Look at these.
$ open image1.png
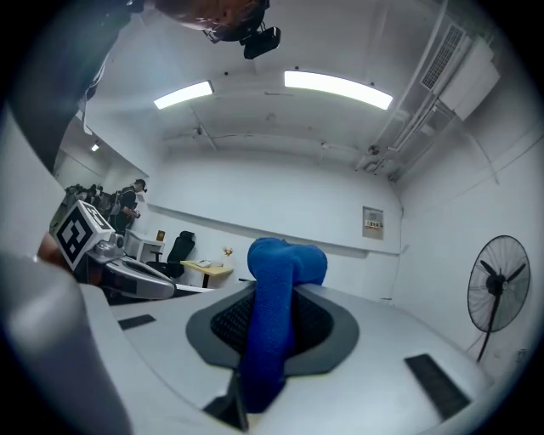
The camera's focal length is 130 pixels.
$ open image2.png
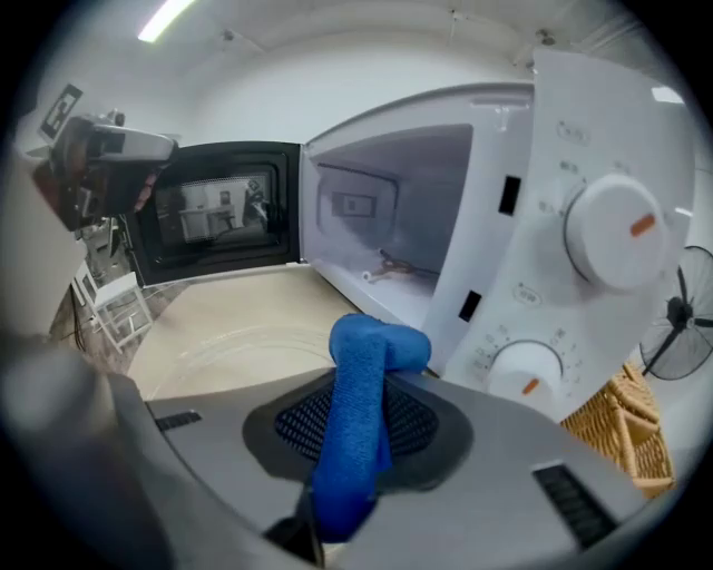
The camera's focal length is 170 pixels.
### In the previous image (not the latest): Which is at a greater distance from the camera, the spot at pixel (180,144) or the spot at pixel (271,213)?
spot at pixel (180,144)

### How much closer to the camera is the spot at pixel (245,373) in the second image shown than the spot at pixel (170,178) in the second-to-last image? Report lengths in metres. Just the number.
2.45

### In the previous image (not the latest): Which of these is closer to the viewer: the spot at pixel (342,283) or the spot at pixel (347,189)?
spot at pixel (342,283)

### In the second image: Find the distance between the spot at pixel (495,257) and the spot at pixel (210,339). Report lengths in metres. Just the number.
0.30

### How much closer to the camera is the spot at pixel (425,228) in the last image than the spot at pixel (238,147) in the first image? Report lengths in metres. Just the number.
2.17

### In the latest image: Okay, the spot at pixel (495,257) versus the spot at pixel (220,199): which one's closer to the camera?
spot at pixel (495,257)

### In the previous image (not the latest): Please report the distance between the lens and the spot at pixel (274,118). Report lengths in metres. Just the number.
1.92

